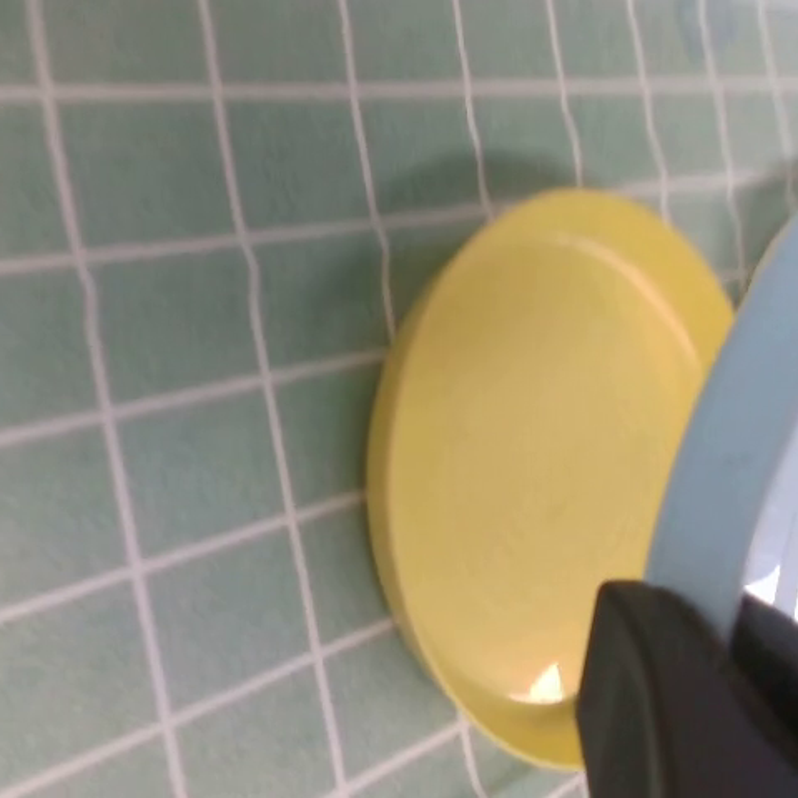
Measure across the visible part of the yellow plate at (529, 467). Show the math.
Physical size ≈ 17.6 cm
Edges: (442, 687), (608, 194)
Size in pixels = √((608 - 442)² + (687 - 194)²) = 520 px
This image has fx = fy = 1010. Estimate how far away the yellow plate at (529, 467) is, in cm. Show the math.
Distance from the camera = focal length · physical size / size in pixels = 1010 · 17.6 / 520 = 34.2 cm
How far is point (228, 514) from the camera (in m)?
0.28
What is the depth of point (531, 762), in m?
0.32
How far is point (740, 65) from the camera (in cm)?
40.4
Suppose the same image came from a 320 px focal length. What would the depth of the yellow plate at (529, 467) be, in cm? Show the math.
Distance from the camera = focal length · physical size / size in pixels = 320 · 17.6 / 520 = 10.8 cm
